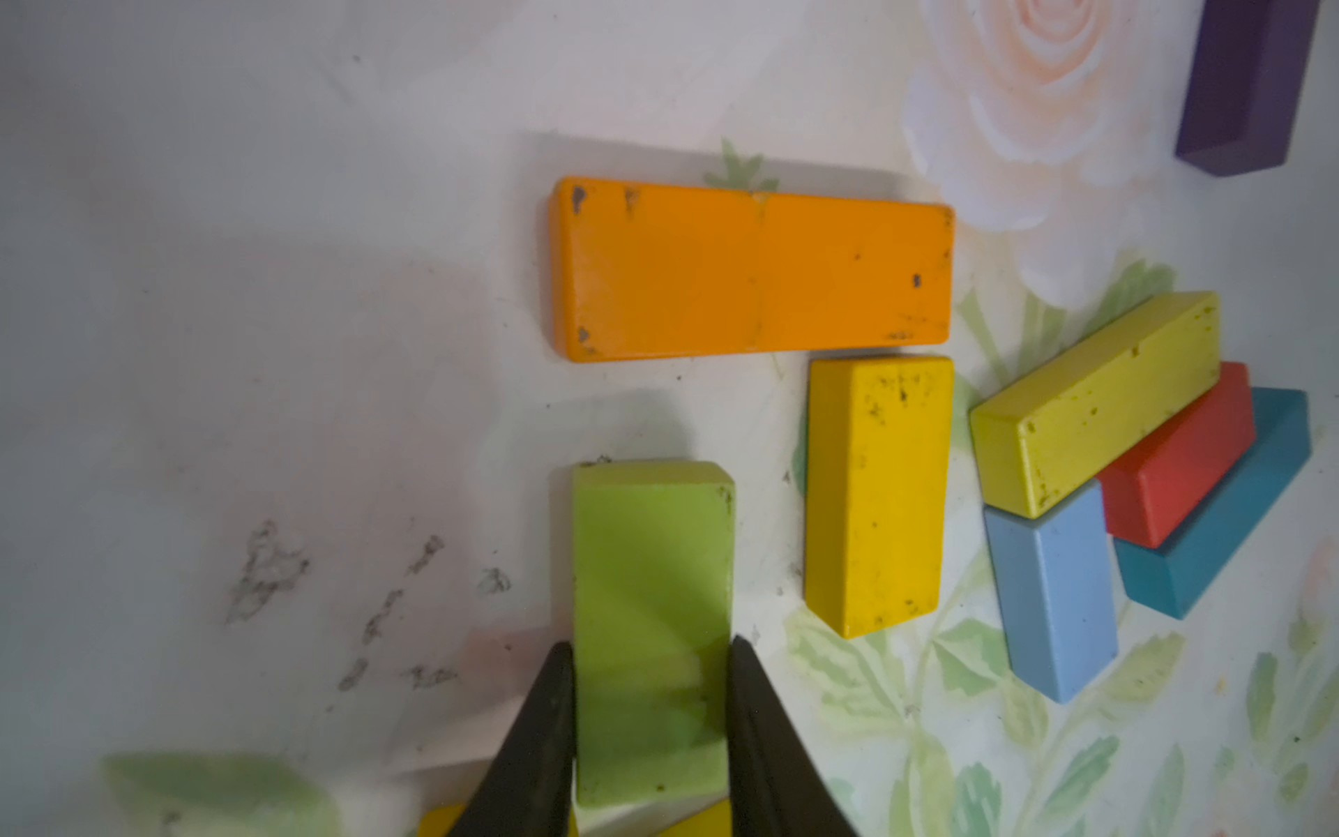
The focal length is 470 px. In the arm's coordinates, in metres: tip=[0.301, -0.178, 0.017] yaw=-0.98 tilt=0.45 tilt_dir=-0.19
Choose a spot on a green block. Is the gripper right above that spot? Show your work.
Green block: pixel (653, 579)
Going straight down, the gripper lands at: (655, 670)
Offset right in the picture ≈ -0.003 m
Offset up in the picture ≈ 0.022 m
Picture right, in the arm's axes = (cos(yaw), sin(yaw)) = (cos(-0.98), sin(-0.98)) = (0.557, -0.830)
Picture up, in the arm's axes = (-sin(yaw), cos(yaw)) = (0.830, 0.557)
Move = offset right * picture right + offset up * picture up = -0.003 * (0.557, -0.830) + 0.022 * (0.830, 0.557) = (0.017, 0.015) m
Target = tip + move = (0.301, -0.178) + (0.017, 0.015) = (0.318, -0.163) m
Distance to move = sqrt(0.017^2 + 0.015^2) = 0.023 m
Lined up (within 0.02 m)? 0.023 >= 0.02, so no
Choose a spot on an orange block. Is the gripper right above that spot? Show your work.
Orange block: pixel (749, 270)
Going straight down, the gripper lands at: (655, 670)
Offset right in the picture ≈ 0.017 m
Offset up in the picture ≈ 0.074 m
Picture right, in the arm's axes = (cos(yaw), sin(yaw)) = (cos(-0.98), sin(-0.98)) = (0.557, -0.830)
Picture up, in the arm's axes = (-sin(yaw), cos(yaw)) = (0.830, 0.557)
Move = offset right * picture right + offset up * picture up = 0.017 * (0.557, -0.830) + 0.074 * (0.830, 0.557) = (0.071, 0.027) m
Target = tip + move = (0.301, -0.178) + (0.071, 0.027) = (0.372, -0.151) m
Distance to move = sqrt(0.071^2 + 0.027^2) = 0.076 m
Lined up (within 0.02 m)? 0.076 >= 0.02, so no
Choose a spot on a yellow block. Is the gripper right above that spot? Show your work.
Yellow block: pixel (876, 494)
Going straight down, the gripper lands at: (655, 670)
Offset right in the picture ≈ 0.051 m
Offset up in the picture ≈ 0.030 m
Picture right, in the arm's axes = (cos(yaw), sin(yaw)) = (cos(-0.98), sin(-0.98)) = (0.557, -0.830)
Picture up, in the arm's axes = (-sin(yaw), cos(yaw)) = (0.830, 0.557)
Move = offset right * picture right + offset up * picture up = 0.051 * (0.557, -0.830) + 0.030 * (0.830, 0.557) = (0.053, -0.026) m
Target = tip + move = (0.301, -0.178) + (0.053, -0.026) = (0.354, -0.204) m
Distance to move = sqrt(0.053^2 + (-0.026)^2) = 0.059 m
Lined up (within 0.02 m)? 0.059 >= 0.02, so no
